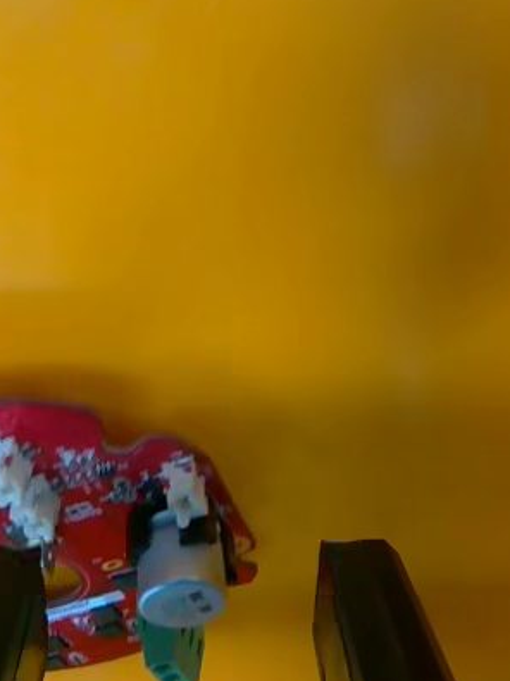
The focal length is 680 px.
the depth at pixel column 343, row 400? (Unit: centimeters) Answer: 13.5 centimeters.
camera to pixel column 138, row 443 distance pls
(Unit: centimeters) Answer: 13.0 centimeters.
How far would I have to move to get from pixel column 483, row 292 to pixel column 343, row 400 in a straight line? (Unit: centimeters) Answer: 3.3 centimeters.
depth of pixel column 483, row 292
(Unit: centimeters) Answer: 12.5 centimeters.
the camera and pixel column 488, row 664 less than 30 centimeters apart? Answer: Yes.
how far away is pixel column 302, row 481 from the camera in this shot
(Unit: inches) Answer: 5.7 inches.
